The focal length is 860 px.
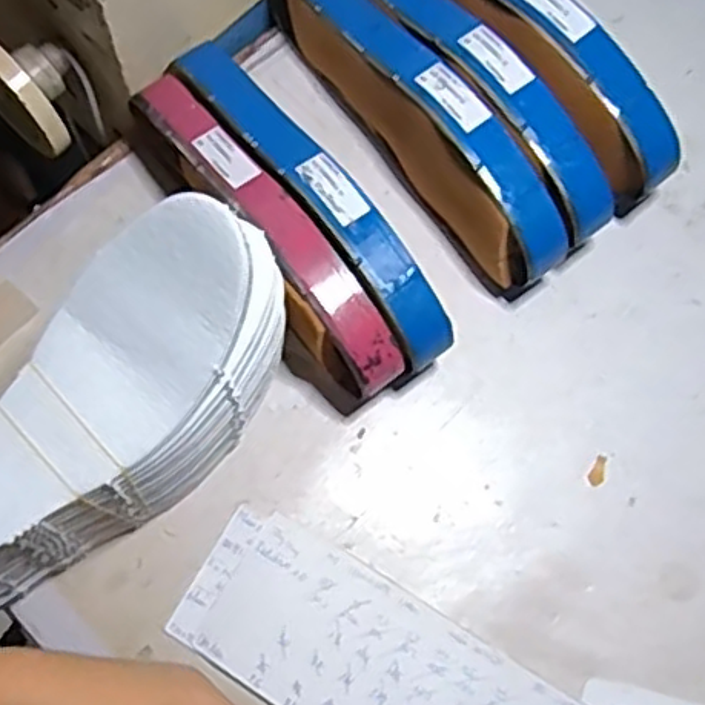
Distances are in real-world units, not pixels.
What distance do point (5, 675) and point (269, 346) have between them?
0.683 feet

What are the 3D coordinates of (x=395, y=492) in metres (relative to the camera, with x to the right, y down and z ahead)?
(0.027, 0.089, 0.547)

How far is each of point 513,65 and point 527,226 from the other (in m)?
0.099

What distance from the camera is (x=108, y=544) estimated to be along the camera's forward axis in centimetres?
52.8

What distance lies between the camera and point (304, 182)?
0.519m

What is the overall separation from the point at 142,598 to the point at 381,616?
0.482 ft

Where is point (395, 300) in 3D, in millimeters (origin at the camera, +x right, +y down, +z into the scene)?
(25, -30, 509)

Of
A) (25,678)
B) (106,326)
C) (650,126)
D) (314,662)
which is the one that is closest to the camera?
(25,678)

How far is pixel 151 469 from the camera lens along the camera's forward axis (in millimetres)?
445

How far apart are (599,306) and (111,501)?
0.351 meters

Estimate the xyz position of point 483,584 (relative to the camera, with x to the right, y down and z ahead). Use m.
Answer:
(0.081, 0.145, 0.534)

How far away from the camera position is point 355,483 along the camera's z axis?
21.56 inches

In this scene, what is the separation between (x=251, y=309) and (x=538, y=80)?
0.816ft

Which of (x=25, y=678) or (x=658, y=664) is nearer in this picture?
(x=25, y=678)

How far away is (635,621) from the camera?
533 mm

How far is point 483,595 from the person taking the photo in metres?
0.532

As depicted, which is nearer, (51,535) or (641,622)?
(51,535)

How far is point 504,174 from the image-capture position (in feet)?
1.734

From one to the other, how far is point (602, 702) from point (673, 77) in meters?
0.449

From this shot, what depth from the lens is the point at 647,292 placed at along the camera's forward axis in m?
0.605

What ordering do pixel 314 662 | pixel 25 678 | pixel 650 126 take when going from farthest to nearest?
pixel 650 126 → pixel 314 662 → pixel 25 678

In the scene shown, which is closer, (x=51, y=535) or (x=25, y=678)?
(x=25, y=678)

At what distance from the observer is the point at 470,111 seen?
53.1cm
